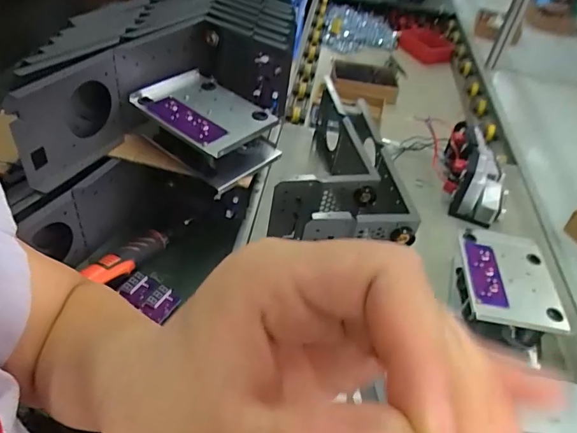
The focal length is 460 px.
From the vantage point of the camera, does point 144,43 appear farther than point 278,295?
Yes

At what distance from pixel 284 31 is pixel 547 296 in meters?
0.641

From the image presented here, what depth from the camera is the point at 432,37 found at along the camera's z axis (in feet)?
5.578

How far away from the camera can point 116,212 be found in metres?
0.814

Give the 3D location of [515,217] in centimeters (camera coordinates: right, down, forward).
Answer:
(53.4, 0.2, 108.6)

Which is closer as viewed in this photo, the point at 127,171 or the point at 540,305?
the point at 540,305

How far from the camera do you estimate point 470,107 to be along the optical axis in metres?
1.374

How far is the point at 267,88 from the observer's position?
84.6 cm

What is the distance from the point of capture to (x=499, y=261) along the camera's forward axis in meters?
0.793

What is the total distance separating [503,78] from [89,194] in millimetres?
1337

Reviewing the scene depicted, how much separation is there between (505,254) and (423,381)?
2.602 feet

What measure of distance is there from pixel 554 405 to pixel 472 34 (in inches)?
48.55

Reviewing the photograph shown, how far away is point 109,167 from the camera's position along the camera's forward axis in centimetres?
76.2

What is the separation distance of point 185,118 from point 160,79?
0.113 m

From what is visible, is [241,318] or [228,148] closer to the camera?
[241,318]

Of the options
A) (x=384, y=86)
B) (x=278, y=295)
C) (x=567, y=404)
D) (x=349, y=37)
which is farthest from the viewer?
(x=349, y=37)

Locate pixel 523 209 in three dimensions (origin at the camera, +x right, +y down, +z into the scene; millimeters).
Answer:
(545, -17, 1074)

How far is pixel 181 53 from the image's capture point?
860 millimetres

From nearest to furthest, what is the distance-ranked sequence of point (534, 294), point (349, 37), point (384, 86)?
point (534, 294) < point (384, 86) < point (349, 37)

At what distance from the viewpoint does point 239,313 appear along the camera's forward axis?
0.123m

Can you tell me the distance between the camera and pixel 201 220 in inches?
33.87

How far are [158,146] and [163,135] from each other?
2.5 cm

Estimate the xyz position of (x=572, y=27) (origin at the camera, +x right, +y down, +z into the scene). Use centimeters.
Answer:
(126.5, -84.5, 206.0)
